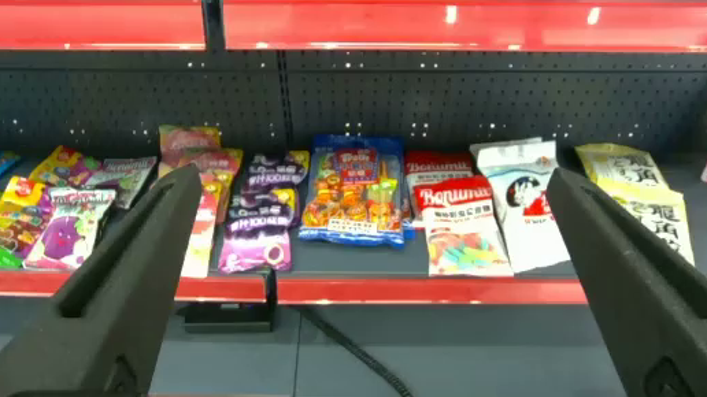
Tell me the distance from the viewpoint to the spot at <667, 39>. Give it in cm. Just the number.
37.9

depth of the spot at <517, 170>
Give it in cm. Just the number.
75.1

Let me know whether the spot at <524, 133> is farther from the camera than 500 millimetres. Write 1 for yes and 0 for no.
1

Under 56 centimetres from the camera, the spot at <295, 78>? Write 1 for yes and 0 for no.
0

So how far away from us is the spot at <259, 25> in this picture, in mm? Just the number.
374

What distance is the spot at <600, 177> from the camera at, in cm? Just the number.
79.1

